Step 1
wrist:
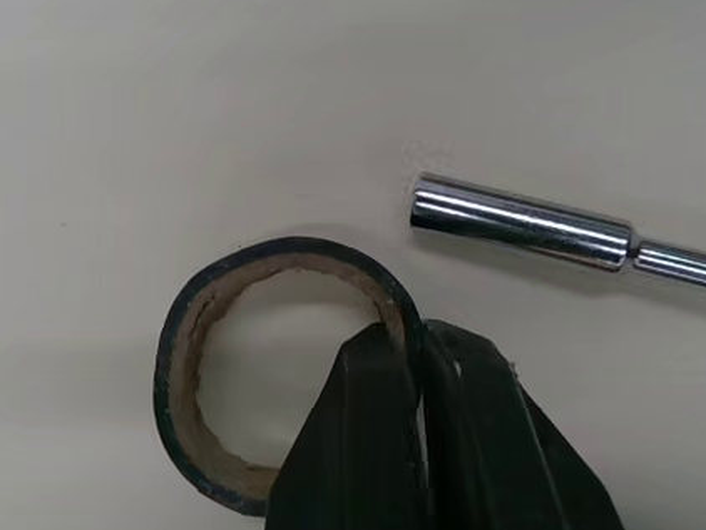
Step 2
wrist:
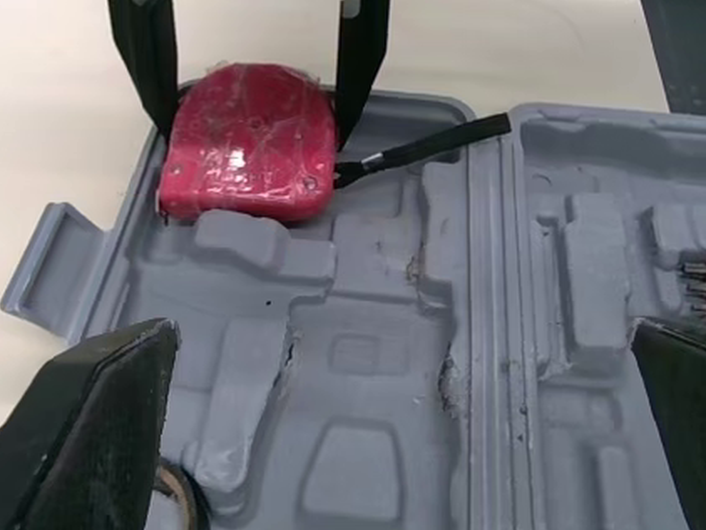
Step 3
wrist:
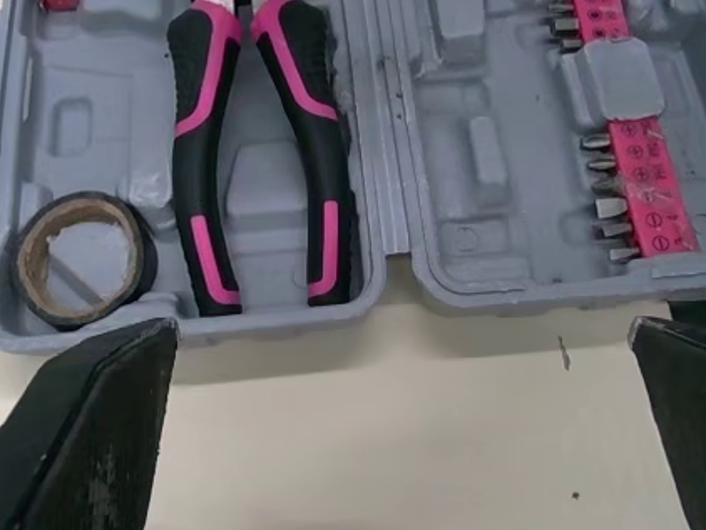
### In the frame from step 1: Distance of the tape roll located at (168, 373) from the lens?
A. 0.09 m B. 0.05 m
A

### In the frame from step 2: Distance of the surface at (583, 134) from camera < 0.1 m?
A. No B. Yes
A

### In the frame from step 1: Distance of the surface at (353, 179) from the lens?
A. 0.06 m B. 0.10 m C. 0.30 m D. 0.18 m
B

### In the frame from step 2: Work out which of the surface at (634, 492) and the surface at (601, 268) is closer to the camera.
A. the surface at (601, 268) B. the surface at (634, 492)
B

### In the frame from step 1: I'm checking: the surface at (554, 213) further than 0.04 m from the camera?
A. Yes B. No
A

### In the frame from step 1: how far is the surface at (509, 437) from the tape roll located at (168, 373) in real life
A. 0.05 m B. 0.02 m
A

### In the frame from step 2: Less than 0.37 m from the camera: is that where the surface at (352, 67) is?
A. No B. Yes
B

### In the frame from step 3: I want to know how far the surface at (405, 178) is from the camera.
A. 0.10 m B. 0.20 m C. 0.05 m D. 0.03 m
B

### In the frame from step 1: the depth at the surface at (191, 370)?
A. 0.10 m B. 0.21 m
A

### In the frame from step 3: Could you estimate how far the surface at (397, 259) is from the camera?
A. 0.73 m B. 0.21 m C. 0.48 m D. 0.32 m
B

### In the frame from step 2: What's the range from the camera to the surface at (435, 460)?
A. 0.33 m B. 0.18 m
B

